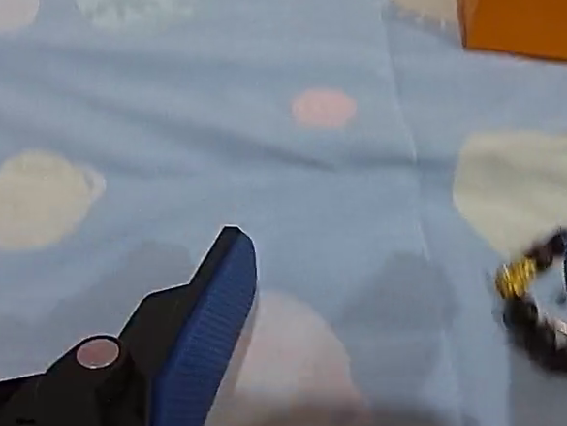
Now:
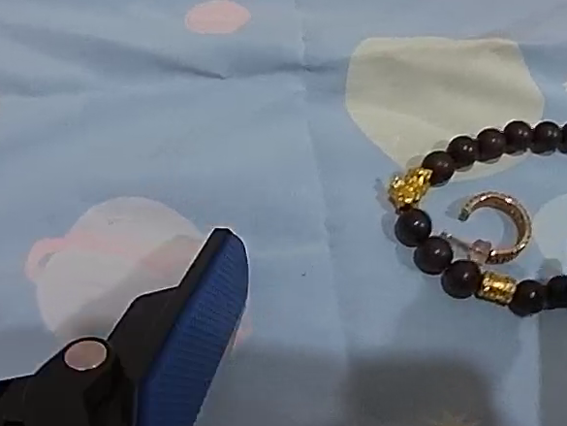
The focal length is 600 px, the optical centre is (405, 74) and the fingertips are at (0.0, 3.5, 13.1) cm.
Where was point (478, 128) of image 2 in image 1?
out of view
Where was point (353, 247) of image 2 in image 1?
[466, 334]
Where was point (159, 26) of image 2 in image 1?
[265, 114]
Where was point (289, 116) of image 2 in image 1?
[401, 210]
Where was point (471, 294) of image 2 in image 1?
out of view
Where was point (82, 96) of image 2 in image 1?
[192, 182]
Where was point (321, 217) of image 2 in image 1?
[437, 307]
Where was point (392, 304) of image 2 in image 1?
[504, 384]
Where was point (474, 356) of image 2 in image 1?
out of view
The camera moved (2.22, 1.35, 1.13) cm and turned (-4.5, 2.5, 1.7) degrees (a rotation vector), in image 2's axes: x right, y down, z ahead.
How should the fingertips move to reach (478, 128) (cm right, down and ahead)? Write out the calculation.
Same point in image 1: out of view, so can't triangulate
Depth by eye ≈ 15.7 cm
Right of the camera = (x - centre x) · depth / focal length = (478 - 405) · 15.7 / 600 = 1.9 cm
Down from the camera = (y - centre y) · depth / focal length = (128 - 74) · 15.7 / 600 = 1.4 cm
Offset = (right, down, depth) - fingertips = (1.9, 1.4, 15.7) - (0.0, 3.5, 13.1) = (1.9, -2.1, 2.6) cm
Between the fingers? no
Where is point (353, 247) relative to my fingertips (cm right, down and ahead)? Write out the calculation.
Same point in image 1: (466, 334)
Lens distortion: large, but it has little effect on this depth
With the camera's turn undone = (466, 334) rotated by (4.5, -2.5, -1.7) degrees = (445, 277)
Parallax in x = 445 - 353 = 92 px
Pixels from centre = 445 - 405 = 40 px
Depth = (focal length · move right - pixels from centre · move ahead) / parallax = (600 · 2.22 - 40 · 1.13) / 92 = (1332 - 45.2) / 92 = 1286.8 / 92 = 14.0 cm
Right of the camera = (x - centre x) · depth / focal length = (353 - 405) · 14.0 / 600 = -1.2 cm
Down from the camera = (y - centre y) · depth / focal length = (247 - 74) · 14.0 / 600 = 4.0 cm
Offset = (right, down, depth) - fingertips = (-1.2, 4.0, 14.0) - (0.0, 3.5, 13.1) = (-1.2, 0.5, 0.9) cm
Between the fingers? maybe
